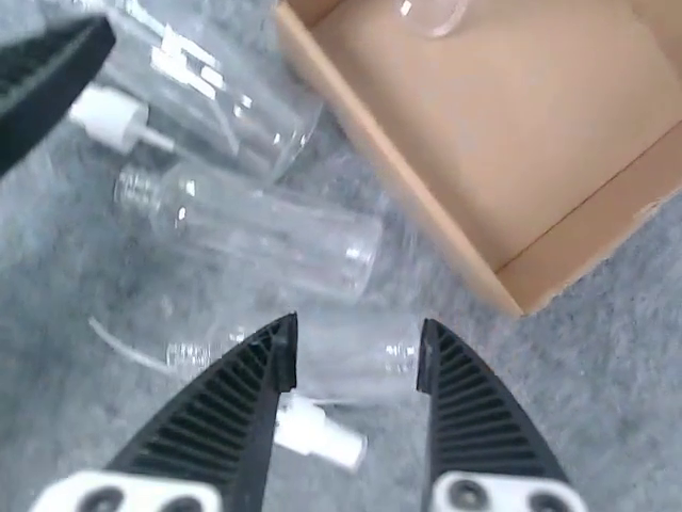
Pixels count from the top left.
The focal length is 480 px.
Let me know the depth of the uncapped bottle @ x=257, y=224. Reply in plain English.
I'd estimate 24.3 centimeters.

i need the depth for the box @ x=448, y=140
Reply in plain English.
Estimated at 25.0 centimeters.

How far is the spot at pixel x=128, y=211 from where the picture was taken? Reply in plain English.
The spot at pixel x=128, y=211 sits about 23.7 centimeters away.

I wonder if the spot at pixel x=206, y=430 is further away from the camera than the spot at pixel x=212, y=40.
nope

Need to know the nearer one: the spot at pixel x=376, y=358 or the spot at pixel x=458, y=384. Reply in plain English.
The spot at pixel x=458, y=384 is nearer.

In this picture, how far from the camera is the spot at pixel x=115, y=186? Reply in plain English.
23.6 centimeters from the camera.

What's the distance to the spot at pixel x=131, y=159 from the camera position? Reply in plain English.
It's roughly 23.6 centimeters from the lens.

